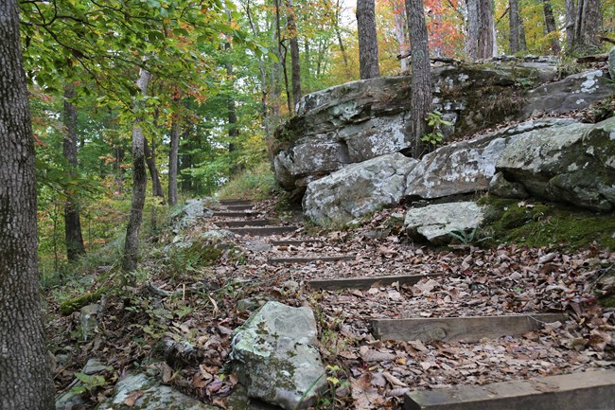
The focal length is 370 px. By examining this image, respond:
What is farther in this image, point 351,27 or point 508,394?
point 351,27

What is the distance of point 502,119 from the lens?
7.29 meters

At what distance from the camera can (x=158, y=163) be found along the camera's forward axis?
16.2m

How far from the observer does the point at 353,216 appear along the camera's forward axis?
7207mm

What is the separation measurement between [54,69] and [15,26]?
1.96m

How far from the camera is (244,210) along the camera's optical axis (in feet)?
32.8

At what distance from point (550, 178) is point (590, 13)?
5679 millimetres

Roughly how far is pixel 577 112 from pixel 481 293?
13.3ft

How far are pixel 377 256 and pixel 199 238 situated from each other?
2.86 meters

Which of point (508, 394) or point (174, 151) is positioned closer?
point (508, 394)

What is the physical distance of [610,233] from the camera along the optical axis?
3957mm

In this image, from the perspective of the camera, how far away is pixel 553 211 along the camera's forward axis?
185 inches

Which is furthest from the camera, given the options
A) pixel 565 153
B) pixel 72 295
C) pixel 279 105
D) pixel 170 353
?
pixel 279 105

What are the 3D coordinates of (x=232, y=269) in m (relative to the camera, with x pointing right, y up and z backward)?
(-0.99, -0.85, -4.87)

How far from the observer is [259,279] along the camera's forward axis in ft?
14.2

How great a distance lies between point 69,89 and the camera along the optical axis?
8906mm

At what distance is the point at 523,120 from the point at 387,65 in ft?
62.5

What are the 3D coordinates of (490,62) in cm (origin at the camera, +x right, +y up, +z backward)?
(404, 313, -817)

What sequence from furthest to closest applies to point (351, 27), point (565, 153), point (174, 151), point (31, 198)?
point (351, 27)
point (174, 151)
point (565, 153)
point (31, 198)

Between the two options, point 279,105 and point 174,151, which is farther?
point 279,105

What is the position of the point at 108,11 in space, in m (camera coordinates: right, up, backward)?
(-1.71, 1.65, -3.18)

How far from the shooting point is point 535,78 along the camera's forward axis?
7348 millimetres

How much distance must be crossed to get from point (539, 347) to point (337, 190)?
16.1 ft
